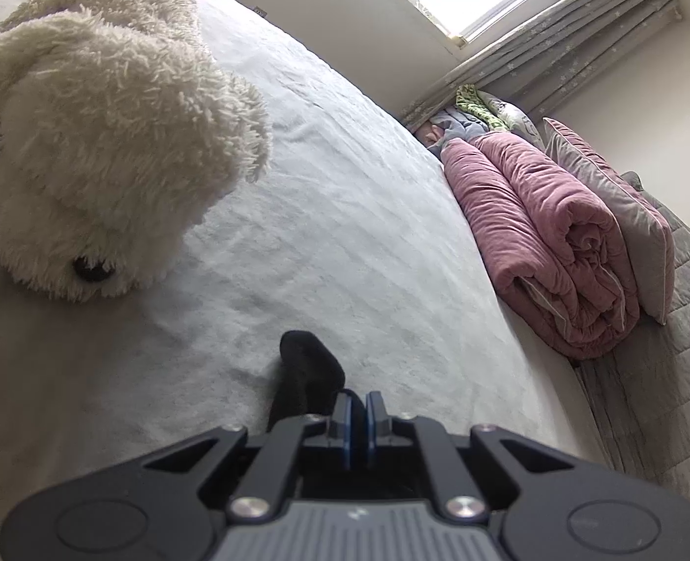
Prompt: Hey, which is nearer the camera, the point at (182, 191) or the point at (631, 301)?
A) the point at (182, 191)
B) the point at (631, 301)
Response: A)

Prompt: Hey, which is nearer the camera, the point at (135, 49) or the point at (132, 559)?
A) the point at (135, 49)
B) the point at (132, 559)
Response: B)

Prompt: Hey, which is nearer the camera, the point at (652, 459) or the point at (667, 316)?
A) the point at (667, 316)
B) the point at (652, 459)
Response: B)

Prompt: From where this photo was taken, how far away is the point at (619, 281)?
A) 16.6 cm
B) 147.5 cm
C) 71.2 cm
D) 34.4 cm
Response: C)

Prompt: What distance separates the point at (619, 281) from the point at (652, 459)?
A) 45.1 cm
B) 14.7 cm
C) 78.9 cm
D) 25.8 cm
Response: A)

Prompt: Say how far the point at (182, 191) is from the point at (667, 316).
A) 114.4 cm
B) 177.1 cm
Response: A)

